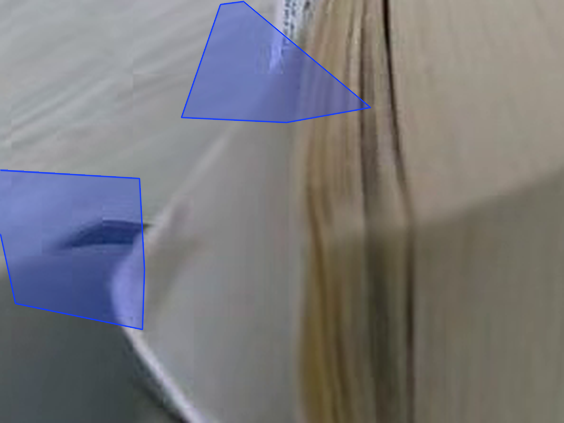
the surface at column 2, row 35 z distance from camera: 0.686 m
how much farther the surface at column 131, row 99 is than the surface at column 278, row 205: 0.607 m
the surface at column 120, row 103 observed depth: 0.673 m
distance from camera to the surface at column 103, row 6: 0.665 m
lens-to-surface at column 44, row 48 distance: 0.680 m
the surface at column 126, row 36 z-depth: 0.664 m
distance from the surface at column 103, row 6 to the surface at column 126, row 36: 0.029 m
